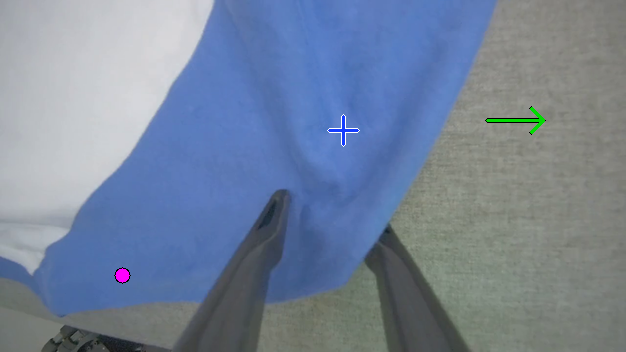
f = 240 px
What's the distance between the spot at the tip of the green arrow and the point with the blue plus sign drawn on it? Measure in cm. 8 cm
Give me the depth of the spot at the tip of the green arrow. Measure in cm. 10 cm
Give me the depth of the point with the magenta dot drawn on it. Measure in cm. 11 cm
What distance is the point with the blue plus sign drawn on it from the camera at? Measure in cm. 10 cm
